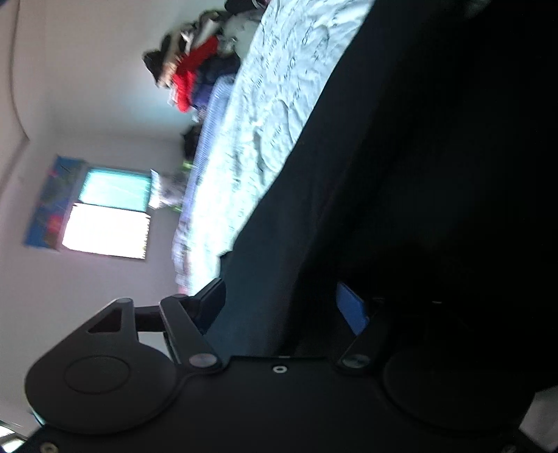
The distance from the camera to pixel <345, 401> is four centimetres.
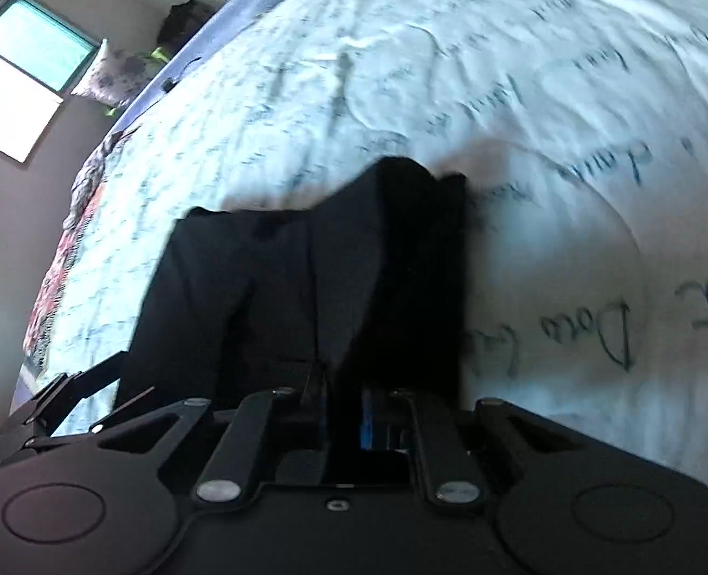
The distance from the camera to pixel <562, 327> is thirteen centimetres.
